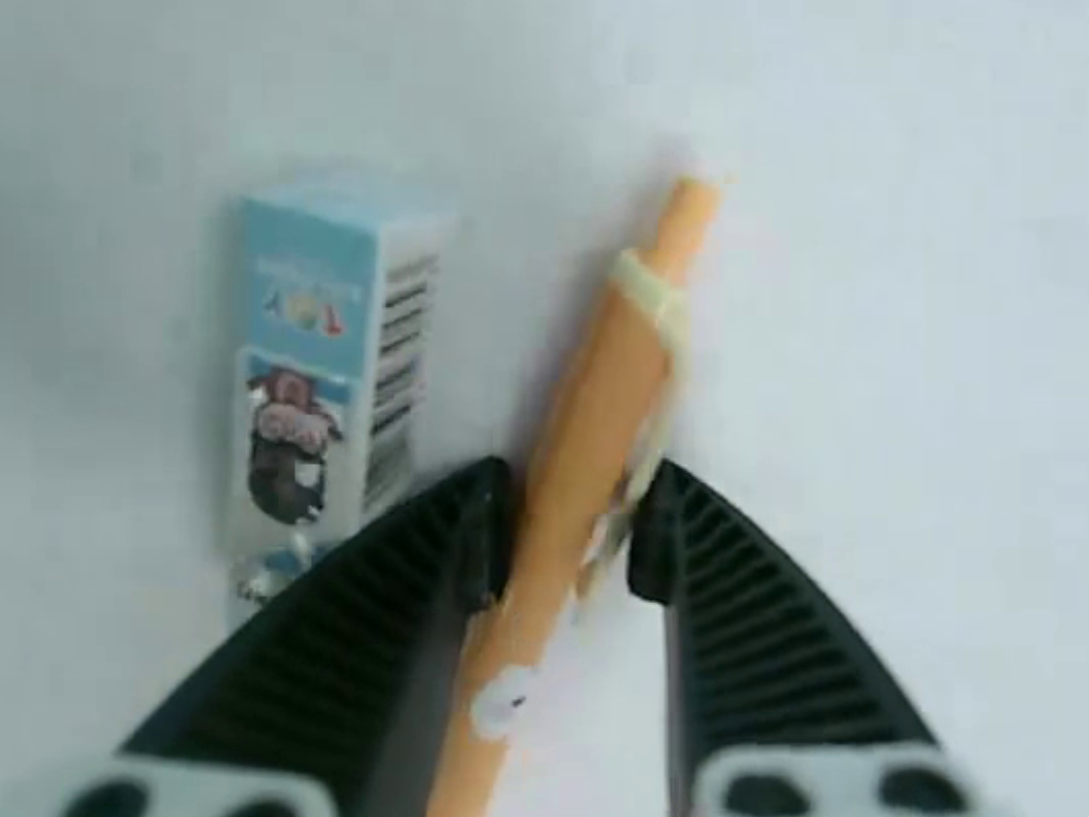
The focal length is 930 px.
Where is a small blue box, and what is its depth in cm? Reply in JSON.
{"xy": [320, 370], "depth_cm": 11.8}
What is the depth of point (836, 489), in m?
0.136
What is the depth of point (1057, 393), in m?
0.128
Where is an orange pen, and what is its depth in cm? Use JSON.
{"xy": [592, 426], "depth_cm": 12.6}
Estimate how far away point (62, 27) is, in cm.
11.7
